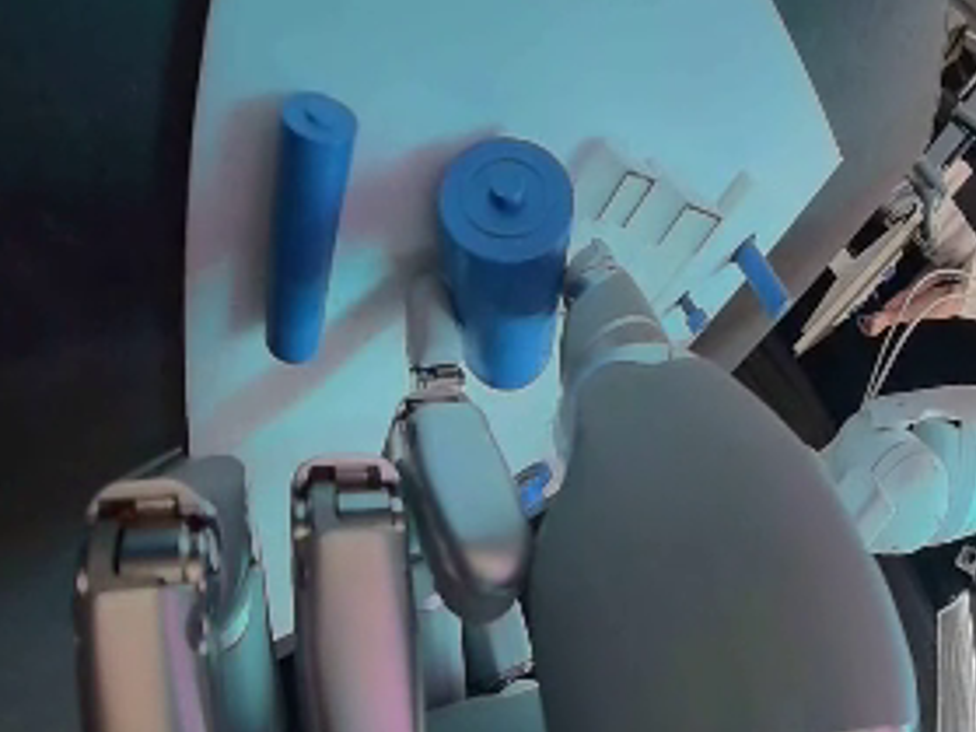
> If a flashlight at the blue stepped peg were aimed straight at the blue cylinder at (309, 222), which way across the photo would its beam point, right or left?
left
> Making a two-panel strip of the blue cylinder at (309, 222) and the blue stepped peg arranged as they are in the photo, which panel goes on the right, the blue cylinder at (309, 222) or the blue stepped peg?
the blue stepped peg
